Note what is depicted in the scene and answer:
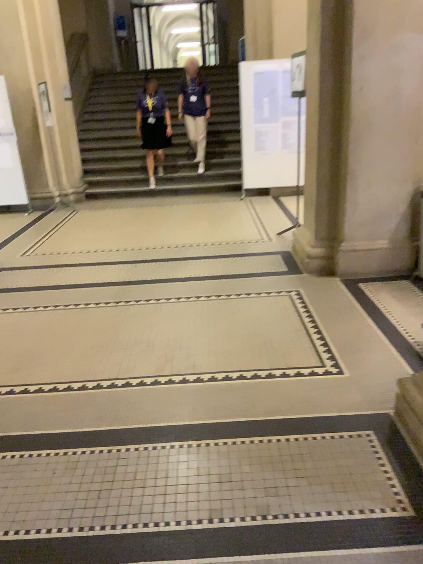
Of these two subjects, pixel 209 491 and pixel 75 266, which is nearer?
pixel 209 491

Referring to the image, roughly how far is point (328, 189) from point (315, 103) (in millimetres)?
694

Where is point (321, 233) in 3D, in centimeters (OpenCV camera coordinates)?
(95, -36, 403)

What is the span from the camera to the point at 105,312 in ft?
11.7

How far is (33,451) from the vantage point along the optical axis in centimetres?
213

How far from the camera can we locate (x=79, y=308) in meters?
3.67

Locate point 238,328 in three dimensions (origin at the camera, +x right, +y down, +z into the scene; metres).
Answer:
(0.19, 0.36, 3.19)

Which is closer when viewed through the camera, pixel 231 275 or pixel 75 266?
pixel 231 275

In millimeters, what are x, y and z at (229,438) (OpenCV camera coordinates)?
(85, 742, 2145)

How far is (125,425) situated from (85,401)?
33 centimetres

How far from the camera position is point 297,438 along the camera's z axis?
6.95 feet

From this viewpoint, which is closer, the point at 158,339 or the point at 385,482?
the point at 385,482

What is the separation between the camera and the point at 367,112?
11.6 feet

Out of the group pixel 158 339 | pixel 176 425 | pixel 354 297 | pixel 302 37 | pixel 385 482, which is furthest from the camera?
pixel 302 37

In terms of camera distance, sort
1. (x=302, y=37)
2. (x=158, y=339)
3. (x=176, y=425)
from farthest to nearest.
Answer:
(x=302, y=37)
(x=158, y=339)
(x=176, y=425)

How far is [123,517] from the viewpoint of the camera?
69.0 inches

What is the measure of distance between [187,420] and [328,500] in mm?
766

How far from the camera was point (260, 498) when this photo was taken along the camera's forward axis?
181 centimetres

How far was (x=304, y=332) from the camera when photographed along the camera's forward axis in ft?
10.1

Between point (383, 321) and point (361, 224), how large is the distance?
3.24 ft

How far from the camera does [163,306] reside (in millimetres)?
3635

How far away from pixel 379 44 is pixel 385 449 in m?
2.83

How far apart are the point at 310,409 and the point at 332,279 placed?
183 centimetres
